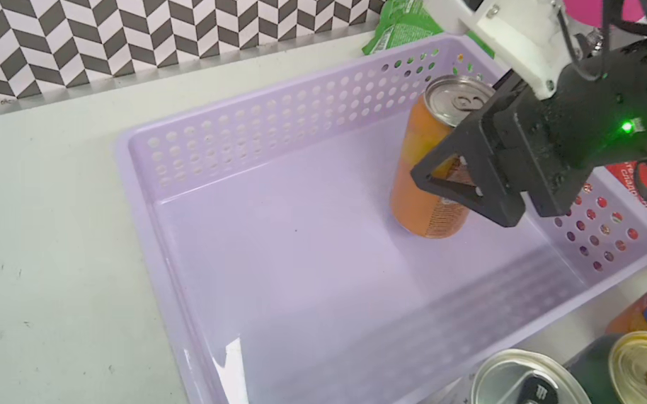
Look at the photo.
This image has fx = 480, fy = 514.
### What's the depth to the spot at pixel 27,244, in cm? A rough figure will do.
Approximately 38 centimeters.

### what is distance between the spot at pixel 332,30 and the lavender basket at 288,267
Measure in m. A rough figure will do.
Close to 0.32 meters.

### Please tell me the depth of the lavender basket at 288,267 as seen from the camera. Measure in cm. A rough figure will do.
About 40 centimeters.

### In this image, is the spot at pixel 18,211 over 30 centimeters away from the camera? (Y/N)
Y

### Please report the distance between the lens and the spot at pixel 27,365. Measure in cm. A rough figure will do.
34 centimeters or so.

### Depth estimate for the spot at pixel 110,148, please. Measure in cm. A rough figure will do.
Maybe 45 centimeters.

